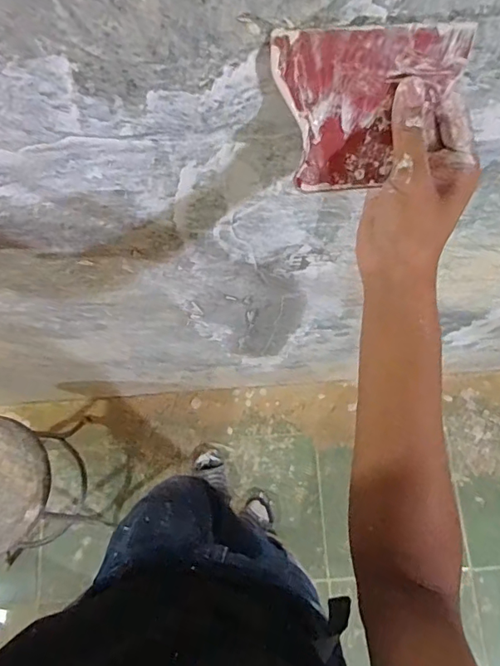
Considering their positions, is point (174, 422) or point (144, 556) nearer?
point (144, 556)

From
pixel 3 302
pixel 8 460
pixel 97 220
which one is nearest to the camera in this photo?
pixel 97 220

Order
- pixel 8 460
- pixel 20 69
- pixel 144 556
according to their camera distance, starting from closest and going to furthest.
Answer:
1. pixel 20 69
2. pixel 144 556
3. pixel 8 460

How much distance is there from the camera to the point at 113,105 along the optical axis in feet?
1.120

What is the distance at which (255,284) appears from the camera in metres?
0.703

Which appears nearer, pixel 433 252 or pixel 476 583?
pixel 433 252

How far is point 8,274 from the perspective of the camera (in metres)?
0.614

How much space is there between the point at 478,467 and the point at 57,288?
4.505 ft

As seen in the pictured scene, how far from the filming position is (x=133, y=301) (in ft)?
2.473

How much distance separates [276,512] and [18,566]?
766mm

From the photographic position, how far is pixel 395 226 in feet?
1.078

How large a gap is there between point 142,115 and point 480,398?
150.8 centimetres

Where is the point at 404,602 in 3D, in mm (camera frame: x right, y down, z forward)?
(106, 184, 345)

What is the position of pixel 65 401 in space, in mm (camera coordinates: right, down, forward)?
(-575, 211, 1576)

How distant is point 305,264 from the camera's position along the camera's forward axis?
2.092 feet

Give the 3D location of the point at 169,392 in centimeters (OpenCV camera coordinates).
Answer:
(-25.3, 18.8, 159.4)

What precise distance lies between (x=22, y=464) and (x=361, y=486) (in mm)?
886

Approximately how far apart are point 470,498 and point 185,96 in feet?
4.982

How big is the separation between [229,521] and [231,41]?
2.774 ft

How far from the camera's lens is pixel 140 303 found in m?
0.764

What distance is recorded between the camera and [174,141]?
0.383 m

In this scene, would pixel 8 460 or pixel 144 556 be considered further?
pixel 8 460

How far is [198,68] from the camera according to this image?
1.026 ft
